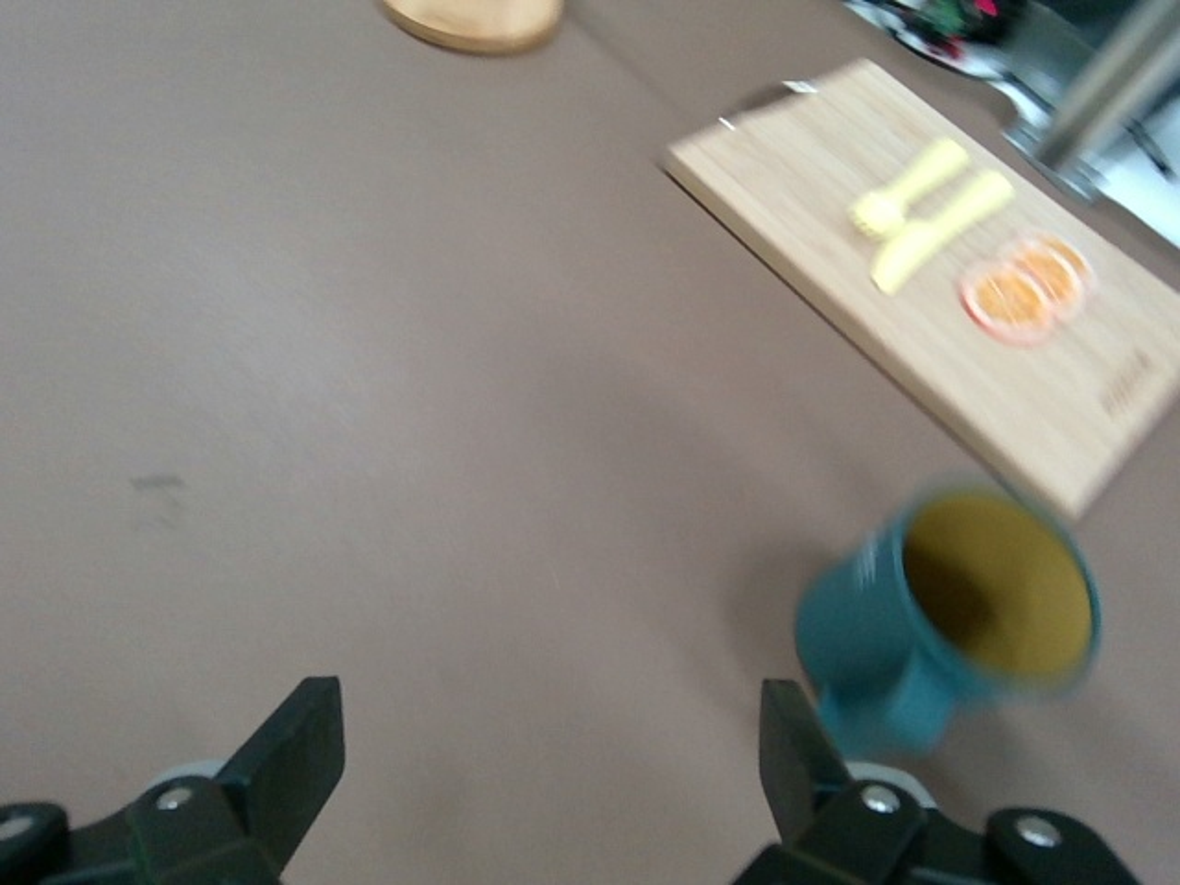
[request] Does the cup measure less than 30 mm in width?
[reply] No.
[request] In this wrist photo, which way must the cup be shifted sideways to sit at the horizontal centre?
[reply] Left.
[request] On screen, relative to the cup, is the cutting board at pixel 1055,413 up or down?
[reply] Up.
